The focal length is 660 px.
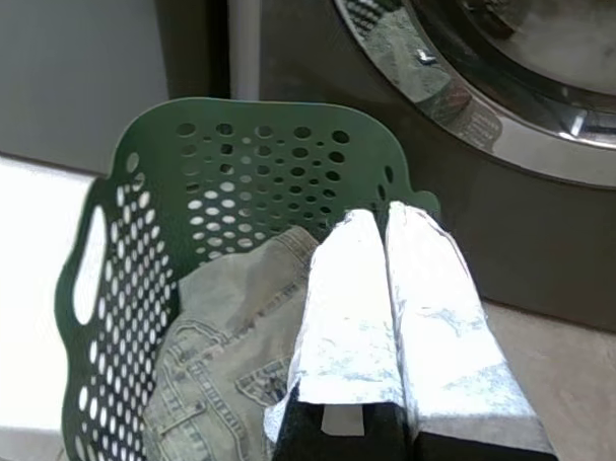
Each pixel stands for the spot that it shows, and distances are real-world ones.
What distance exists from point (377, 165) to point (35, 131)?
0.481 metres

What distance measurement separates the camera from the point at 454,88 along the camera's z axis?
0.587 m

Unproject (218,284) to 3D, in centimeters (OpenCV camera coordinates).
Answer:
(-10.3, 6.2, 77.2)

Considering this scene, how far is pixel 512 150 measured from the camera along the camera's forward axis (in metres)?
0.619

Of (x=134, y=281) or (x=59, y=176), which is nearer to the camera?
(x=134, y=281)

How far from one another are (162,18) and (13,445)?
0.500 m

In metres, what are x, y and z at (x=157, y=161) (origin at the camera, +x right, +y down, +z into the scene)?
(-0.151, -0.070, 0.676)

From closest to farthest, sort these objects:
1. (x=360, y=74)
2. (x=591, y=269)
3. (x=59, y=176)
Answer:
(x=360, y=74)
(x=591, y=269)
(x=59, y=176)

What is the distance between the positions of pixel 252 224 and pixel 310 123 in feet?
0.571

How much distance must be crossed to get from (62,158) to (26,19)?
9.53 inches

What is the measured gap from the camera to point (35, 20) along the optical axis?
71.6 centimetres

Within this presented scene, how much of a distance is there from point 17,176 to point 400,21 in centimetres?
63.0

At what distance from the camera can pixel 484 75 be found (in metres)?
0.577

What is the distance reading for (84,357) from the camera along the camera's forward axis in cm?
52.0

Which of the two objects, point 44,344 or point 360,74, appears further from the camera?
point 44,344

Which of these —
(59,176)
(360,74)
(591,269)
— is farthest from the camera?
(59,176)

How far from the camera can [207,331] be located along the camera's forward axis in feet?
2.304

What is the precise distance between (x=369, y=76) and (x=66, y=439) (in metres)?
0.400

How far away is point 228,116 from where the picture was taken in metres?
0.657

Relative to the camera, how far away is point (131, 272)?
0.660 m

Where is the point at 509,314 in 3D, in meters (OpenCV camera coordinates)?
(0.275, 0.114, 0.891)

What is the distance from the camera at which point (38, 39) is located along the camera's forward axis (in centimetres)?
73.8
